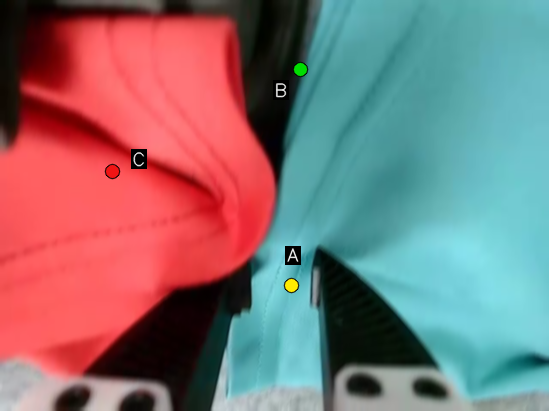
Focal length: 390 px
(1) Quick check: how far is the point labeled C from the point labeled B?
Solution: 1.9 inches
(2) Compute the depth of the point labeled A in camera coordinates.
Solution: 5.2 inches
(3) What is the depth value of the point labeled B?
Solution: 3.6 inches
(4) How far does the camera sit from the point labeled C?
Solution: 3.0 inches
